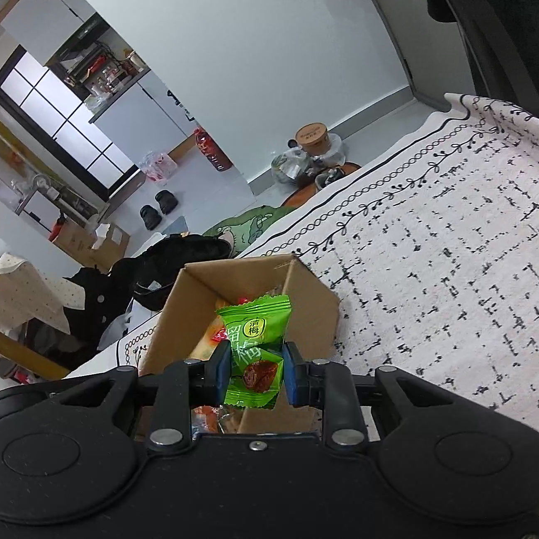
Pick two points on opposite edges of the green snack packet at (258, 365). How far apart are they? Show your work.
Actual size ≈ 5.0 cm
Edges: (253, 301), (262, 406)
Apparent size = √((262 - 253)² + (406 - 301)²) = 105 px
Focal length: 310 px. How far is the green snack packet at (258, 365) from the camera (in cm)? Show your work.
Depth = focal length × actual size / apparent size = 310 × 5.0 / 105 = 14.8 cm
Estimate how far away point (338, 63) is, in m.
1.026
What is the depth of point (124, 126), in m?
2.060
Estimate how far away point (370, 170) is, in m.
0.375
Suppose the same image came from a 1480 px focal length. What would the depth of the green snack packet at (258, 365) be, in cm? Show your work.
Depth = focal length × actual size / apparent size = 1480 × 5.0 / 105 = 70.5 cm
